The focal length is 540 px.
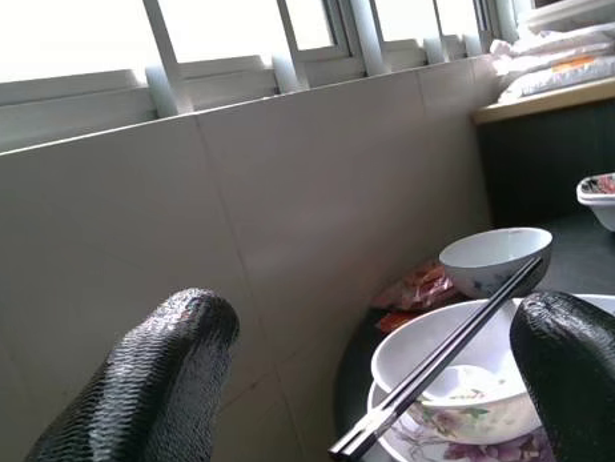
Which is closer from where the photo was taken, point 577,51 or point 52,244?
point 52,244

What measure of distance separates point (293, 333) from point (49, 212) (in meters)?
0.250

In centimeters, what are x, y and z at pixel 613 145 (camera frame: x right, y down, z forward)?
(44.8, -12.5, 77.2)

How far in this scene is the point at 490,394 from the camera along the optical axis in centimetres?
35.1

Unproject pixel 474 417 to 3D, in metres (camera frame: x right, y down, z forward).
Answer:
(0.092, 0.103, 0.290)

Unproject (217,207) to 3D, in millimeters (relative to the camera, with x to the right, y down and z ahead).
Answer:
(-76, -20, 470)

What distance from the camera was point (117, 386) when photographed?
6.6 centimetres

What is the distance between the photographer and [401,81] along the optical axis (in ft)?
2.402

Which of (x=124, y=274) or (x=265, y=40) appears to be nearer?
(x=124, y=274)

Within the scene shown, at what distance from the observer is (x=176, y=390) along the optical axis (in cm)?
7.0

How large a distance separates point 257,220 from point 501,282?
23.2 centimetres

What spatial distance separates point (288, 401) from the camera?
20.31 inches

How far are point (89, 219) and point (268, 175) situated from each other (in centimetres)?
18.0

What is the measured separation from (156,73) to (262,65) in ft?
0.584

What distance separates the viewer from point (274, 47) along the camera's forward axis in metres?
0.661

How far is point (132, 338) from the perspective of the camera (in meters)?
0.075

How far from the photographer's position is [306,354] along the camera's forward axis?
540 millimetres

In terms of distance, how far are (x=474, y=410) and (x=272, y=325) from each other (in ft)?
0.827

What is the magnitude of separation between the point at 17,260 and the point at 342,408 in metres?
0.258

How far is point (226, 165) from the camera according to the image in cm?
48.1

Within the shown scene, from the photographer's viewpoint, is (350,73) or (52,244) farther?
(350,73)

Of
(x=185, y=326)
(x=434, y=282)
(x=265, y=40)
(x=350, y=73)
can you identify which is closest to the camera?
(x=185, y=326)

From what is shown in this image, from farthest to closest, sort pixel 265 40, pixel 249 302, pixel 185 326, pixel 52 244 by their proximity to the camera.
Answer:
pixel 265 40 → pixel 249 302 → pixel 52 244 → pixel 185 326
